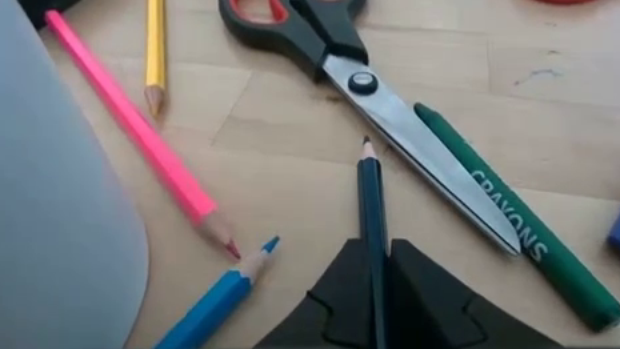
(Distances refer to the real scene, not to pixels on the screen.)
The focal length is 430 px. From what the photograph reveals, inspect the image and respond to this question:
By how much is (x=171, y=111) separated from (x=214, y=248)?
6.5cm

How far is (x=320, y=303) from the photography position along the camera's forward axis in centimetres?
7.1

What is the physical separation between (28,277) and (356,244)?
0.211 feet

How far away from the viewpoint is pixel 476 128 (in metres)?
0.14

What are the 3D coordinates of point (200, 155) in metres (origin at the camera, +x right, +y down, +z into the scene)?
(-0.036, -0.006, 0.146)

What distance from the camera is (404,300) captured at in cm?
8.2

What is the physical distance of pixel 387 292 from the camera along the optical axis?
0.10 meters

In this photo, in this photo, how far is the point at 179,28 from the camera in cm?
20.1

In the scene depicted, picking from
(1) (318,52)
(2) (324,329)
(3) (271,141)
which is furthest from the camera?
(1) (318,52)

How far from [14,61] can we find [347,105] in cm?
10.6

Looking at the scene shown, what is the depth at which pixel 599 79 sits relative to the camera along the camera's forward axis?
0.16 metres

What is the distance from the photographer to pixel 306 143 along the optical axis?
5.67 inches

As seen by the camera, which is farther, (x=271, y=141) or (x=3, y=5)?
(x=271, y=141)

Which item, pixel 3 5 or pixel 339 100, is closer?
pixel 3 5

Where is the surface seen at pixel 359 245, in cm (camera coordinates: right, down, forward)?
(1.2, 1.7, 10.1)

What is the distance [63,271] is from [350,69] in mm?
120

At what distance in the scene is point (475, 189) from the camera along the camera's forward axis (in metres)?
0.12

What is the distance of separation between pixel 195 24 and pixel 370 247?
145mm

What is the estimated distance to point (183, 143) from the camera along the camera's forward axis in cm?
15.1

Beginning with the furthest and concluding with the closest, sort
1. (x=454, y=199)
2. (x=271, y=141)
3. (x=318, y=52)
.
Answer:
(x=318, y=52)
(x=271, y=141)
(x=454, y=199)

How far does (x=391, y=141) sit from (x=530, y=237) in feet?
0.17

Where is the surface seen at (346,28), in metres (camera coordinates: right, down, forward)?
(0.015, -0.059, 0.177)

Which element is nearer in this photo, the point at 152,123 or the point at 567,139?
the point at 567,139
